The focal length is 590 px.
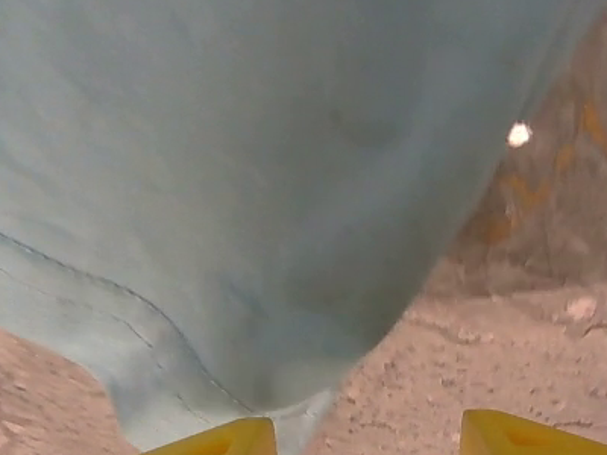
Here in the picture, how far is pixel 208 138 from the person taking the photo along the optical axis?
0.322ft

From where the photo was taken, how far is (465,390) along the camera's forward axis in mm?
125

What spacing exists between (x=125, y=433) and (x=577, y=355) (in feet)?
0.32

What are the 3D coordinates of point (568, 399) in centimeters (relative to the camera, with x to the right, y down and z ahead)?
(5.8, 3.8, 12.5)

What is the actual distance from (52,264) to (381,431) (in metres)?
0.08

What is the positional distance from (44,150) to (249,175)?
0.110ft

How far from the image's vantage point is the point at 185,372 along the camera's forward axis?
4.91 inches

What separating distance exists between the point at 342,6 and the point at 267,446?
0.07 meters

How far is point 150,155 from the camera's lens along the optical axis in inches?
3.95

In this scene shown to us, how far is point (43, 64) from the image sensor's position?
0.09 m

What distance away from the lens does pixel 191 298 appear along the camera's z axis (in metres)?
0.12

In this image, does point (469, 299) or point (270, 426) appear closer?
point (270, 426)

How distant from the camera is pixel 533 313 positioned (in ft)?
0.37

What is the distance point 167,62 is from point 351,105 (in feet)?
0.10

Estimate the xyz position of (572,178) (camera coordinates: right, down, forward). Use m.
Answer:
(0.046, -0.009, 0.098)

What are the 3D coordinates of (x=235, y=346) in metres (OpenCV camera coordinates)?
(-0.013, 0.024, 0.121)

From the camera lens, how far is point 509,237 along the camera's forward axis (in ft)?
0.34

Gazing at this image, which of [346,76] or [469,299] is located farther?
[469,299]

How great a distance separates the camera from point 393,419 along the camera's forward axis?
0.13 m
